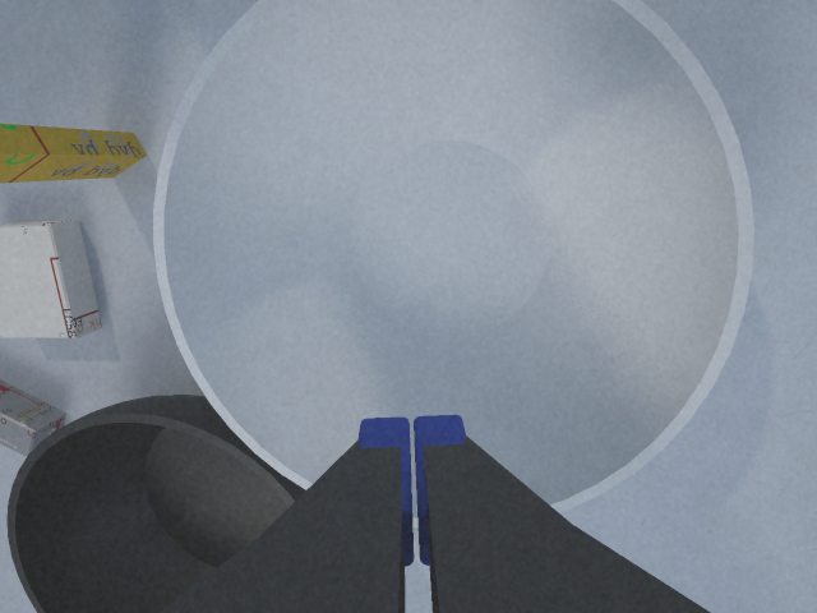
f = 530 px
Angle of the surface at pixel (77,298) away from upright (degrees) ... 0
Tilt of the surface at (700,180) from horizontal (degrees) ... 69
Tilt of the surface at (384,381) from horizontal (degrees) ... 44
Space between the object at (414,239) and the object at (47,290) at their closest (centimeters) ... 8.7
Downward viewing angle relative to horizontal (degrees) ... 72
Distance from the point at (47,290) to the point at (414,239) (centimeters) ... 16.1
